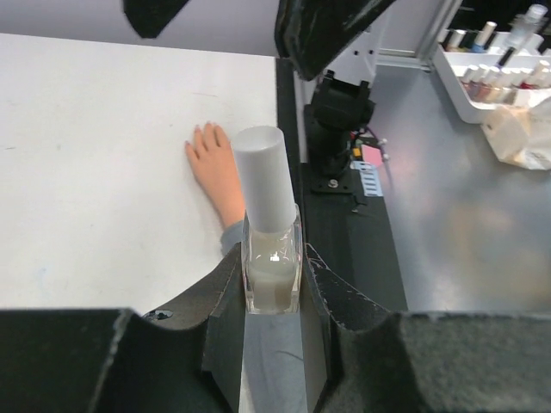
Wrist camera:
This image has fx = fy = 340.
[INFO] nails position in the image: column 197, row 127
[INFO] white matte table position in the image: column 85, row 129
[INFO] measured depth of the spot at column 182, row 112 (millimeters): 589
